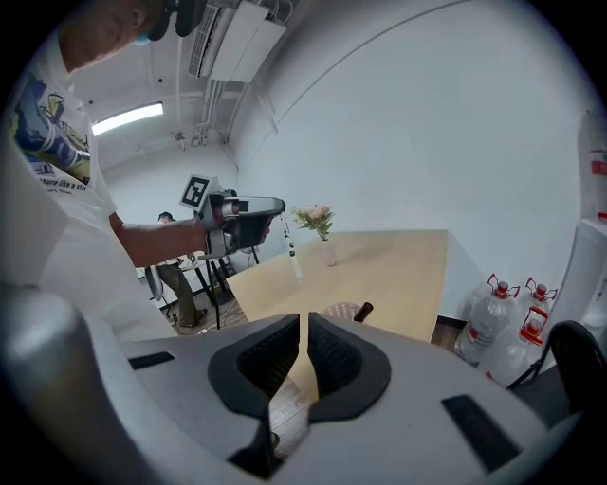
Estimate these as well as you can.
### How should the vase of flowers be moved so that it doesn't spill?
Keep it upright and move slowly

### What is the distance between the camera and the holder @ [340, 312]?
26.9 centimeters.

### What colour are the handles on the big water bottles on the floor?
Red

### Say whether point [336, 270] is located less than 20 centimeters from the camera that shot this.
No.

### What's the z-distance of point [189, 274] from the camera?
237.8 centimeters.

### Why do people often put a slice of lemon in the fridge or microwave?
It helps to freshen the air and reduce unpleasant smells.

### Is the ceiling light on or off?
On

